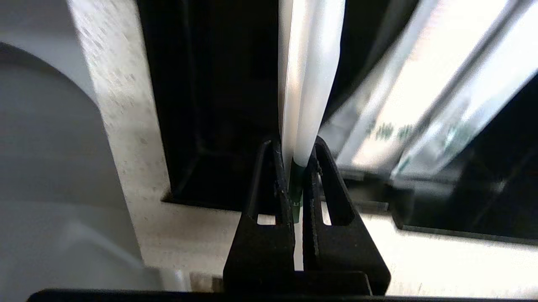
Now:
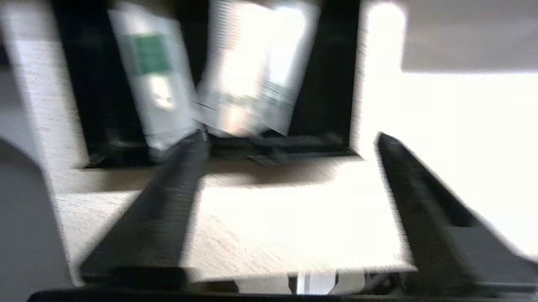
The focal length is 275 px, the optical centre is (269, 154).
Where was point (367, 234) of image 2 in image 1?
[472, 273]
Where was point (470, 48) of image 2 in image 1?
out of view
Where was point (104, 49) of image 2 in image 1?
[198, 22]
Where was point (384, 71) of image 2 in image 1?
out of view
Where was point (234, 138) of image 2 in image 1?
[362, 170]
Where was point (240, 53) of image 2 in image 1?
[425, 64]
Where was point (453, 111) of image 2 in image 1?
out of view
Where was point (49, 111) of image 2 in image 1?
[114, 95]
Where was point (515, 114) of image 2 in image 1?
out of view
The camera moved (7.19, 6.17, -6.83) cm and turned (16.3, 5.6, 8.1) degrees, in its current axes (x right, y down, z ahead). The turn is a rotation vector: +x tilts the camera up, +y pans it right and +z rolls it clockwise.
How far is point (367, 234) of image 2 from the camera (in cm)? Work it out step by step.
Match in image 1: (472, 273)
Lens distortion: small
With the camera's turn undone = (472, 273) rotated by (-16.3, -5.6, -8.1) degrees = (483, 334)
Parallax in x = 483 - 367 = 116 px
Pixels from centre = 483 - 269 = 214 px
Depth = (focal length × move right - pixels from centre × move ahead) / parallax = (275 × 7.19 - 214 × (-6.83)) / 116 = (1977.25 - (-1461.62)) / 116 = 3438.87 / 116 = 29.6 cm
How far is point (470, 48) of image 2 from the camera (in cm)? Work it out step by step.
Match in image 1: out of view, so can't triangulate
Depth by eye ≈ 24.6 cm
